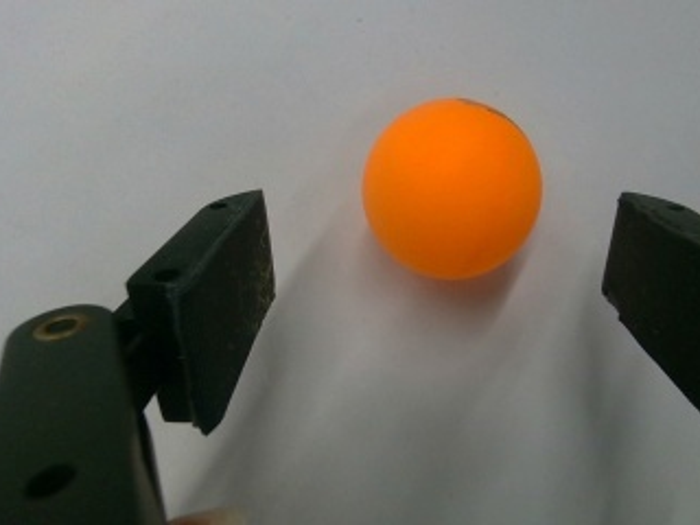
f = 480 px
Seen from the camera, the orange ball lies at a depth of 0.090 m.
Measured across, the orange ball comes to 0.037 m.
